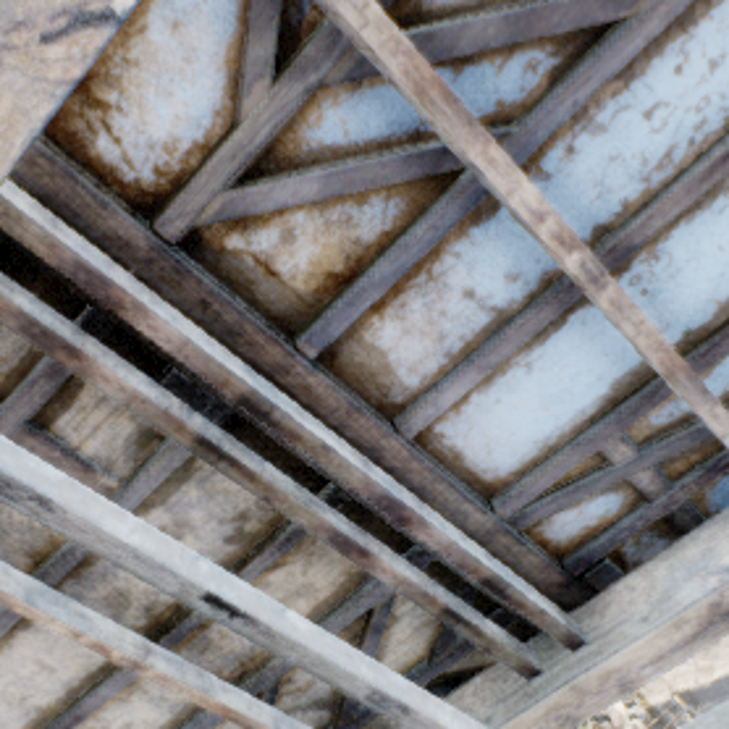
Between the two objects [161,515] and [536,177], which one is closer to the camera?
[536,177]

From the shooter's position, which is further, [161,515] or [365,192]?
[161,515]

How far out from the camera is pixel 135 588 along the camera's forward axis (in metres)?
2.87

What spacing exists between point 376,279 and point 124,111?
2.56 feet

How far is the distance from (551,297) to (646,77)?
596mm

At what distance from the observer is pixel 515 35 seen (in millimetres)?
2174

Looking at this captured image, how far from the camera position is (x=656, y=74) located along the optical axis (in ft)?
7.63

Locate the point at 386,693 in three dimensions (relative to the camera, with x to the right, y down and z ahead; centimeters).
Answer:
(5, 84, 204)

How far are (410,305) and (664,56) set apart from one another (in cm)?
88

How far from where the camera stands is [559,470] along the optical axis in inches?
114

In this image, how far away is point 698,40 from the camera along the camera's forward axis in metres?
2.30

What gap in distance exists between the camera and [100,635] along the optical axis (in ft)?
8.52

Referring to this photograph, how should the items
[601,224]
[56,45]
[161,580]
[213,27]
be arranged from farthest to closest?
[601,224] → [213,27] → [161,580] → [56,45]

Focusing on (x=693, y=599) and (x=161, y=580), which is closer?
(x=161, y=580)

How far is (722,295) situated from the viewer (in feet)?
8.86

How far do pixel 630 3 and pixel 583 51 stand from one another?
0.14 meters

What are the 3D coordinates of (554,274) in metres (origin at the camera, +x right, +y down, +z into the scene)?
(0.54, -0.24, 2.55)

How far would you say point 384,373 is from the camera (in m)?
2.61

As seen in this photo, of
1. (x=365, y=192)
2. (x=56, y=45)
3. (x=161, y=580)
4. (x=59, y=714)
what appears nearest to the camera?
(x=56, y=45)

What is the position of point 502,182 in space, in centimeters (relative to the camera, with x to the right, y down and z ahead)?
(31, -41, 208)

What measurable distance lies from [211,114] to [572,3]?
2.92 ft

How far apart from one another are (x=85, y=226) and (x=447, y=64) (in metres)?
0.98

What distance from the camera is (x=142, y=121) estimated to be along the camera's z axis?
2126mm
